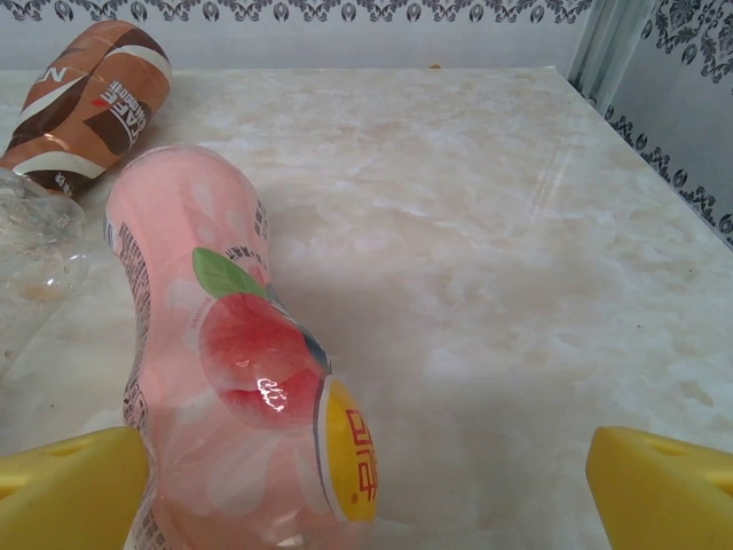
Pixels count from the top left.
(1) How far off is the surface at column 154, row 327 from the surface at column 486, row 174 in m? No need to be exact.
Solution: 0.24 m
(2) How far off is the surface at column 306, row 206 from the surface at column 403, row 254 in m? No need to be exact.
Solution: 0.07 m
(3) How far off is the surface at column 186, row 218 from the surface at column 627, row 237 in m? No need to be exact.
Solution: 0.24 m
(4) Which is nearer to us in this shot, the surface at column 403, row 254 or the surface at column 486, row 174?
Solution: The surface at column 403, row 254
